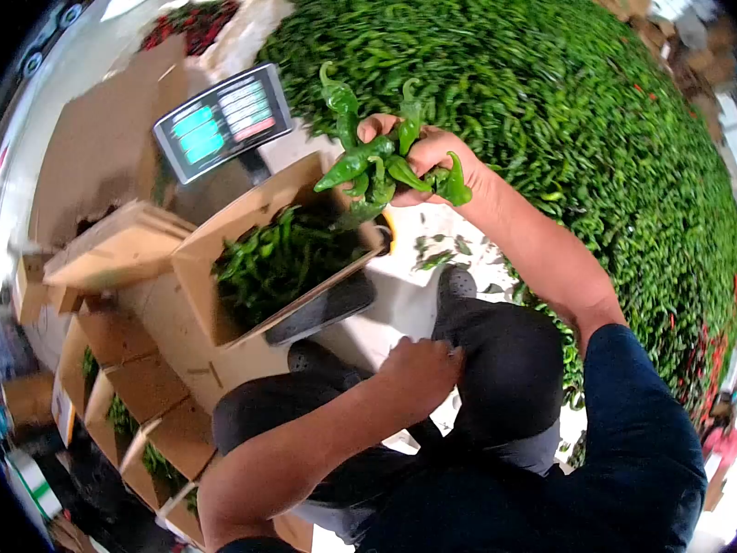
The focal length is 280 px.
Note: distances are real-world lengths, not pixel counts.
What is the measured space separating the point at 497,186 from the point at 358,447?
0.30m

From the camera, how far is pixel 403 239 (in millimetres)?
741

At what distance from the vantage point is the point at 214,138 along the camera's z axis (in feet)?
1.34

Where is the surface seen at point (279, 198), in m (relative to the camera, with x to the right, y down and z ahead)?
(-0.152, -0.131, 0.450)

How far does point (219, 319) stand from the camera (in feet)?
1.48

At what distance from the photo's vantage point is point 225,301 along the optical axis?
46.0cm

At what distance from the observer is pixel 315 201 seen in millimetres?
511

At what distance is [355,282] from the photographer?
25.16 inches

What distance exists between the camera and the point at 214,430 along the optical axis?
0.894 feet

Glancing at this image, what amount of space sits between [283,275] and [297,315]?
0.15m

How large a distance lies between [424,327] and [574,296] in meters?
0.50

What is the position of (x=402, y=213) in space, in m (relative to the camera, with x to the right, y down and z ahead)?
(0.091, -0.171, 0.748)

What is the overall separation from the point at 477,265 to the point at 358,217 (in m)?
0.57

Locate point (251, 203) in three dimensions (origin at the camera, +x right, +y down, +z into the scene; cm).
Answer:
(-17.7, -11.0, 39.1)

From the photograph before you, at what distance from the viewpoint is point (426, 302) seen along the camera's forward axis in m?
0.74

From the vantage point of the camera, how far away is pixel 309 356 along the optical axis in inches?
26.42
